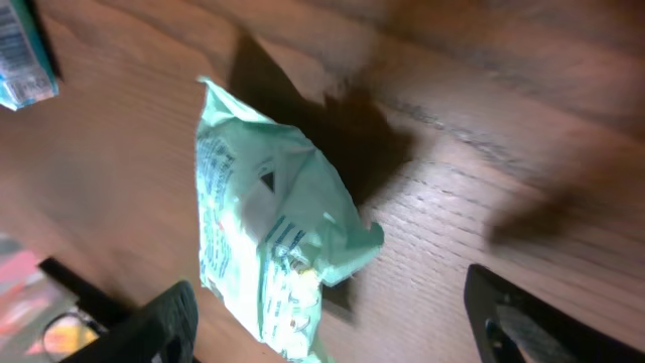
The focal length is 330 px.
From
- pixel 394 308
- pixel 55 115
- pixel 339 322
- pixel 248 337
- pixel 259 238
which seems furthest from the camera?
pixel 248 337

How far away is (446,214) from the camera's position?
100mm

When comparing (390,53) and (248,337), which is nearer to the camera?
(390,53)

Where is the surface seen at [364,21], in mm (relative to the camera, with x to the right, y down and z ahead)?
(11, -39, 80)

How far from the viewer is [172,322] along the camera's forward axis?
0.283 feet

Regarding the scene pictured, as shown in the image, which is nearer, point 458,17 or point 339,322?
point 458,17

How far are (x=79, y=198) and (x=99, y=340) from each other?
0.256 metres

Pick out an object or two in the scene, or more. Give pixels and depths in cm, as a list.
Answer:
- green packet [273,253]: 8.3 cm

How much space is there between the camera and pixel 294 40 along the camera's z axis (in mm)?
92

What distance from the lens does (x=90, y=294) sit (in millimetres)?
464

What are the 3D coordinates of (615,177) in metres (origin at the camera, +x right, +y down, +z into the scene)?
(0.066, 0.000, 0.073)

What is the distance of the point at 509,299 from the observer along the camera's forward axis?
7.5 cm

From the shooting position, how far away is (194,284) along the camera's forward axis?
0.244 metres

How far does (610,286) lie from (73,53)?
0.222 metres

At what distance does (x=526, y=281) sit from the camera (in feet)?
0.326

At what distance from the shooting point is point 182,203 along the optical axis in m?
0.180

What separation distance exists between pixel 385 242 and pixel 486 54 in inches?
2.80

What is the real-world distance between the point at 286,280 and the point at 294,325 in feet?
0.065
